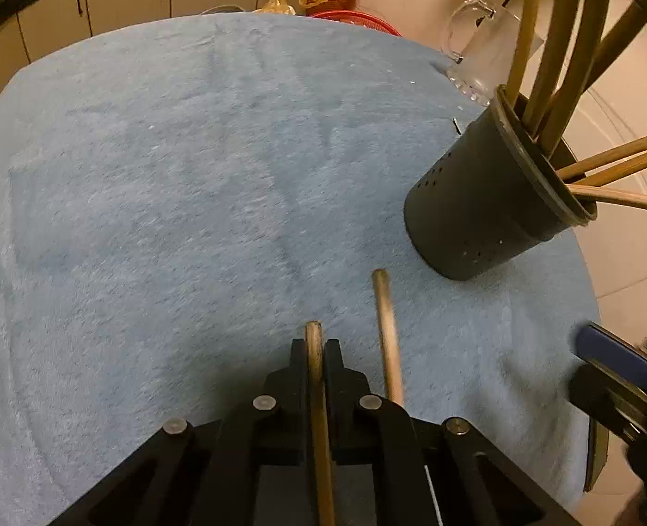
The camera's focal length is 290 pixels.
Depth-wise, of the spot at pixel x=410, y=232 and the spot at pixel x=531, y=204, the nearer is the spot at pixel x=531, y=204.
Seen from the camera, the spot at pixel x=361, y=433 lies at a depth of 67 mm.
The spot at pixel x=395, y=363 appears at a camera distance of 132 mm.
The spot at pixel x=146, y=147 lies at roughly 136 mm from the camera.
